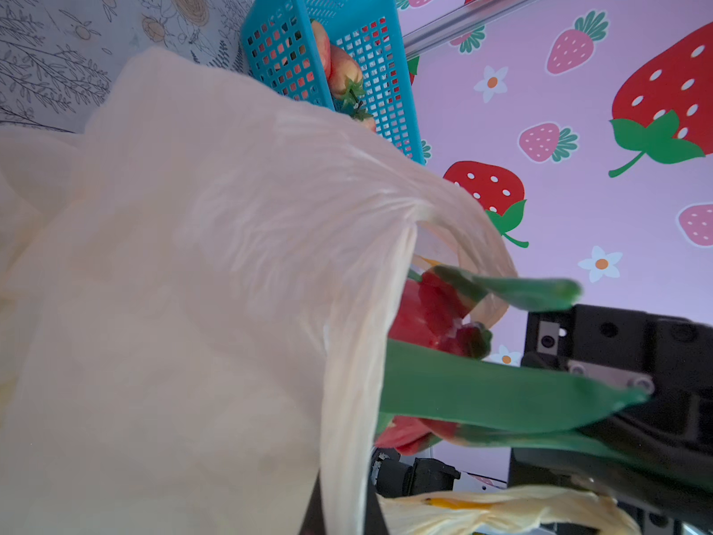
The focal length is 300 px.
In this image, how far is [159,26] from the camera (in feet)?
0.85

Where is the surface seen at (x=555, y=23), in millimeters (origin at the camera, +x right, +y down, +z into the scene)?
(360, -412, 577)

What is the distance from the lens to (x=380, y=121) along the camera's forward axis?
0.52 meters

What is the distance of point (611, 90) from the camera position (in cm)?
55.0

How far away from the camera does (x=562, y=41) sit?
0.57 metres

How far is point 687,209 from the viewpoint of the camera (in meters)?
0.52

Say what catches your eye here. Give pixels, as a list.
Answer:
- large red fake fruit (429, 314)
- blue mesh basket (373, 69)

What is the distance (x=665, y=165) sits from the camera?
0.53m

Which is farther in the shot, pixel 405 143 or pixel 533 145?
pixel 533 145

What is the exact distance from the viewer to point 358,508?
0.06 meters

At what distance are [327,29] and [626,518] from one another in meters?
0.57

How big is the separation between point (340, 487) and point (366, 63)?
54.1 centimetres

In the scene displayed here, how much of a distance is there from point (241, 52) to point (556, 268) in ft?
2.11

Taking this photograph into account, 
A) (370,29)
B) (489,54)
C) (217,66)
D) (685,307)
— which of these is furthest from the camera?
(489,54)

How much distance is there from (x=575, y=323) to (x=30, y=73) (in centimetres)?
35.3

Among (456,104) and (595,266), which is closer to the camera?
(595,266)

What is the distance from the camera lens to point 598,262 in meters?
0.59

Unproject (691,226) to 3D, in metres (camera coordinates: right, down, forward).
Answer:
(0.552, -0.062, 0.520)
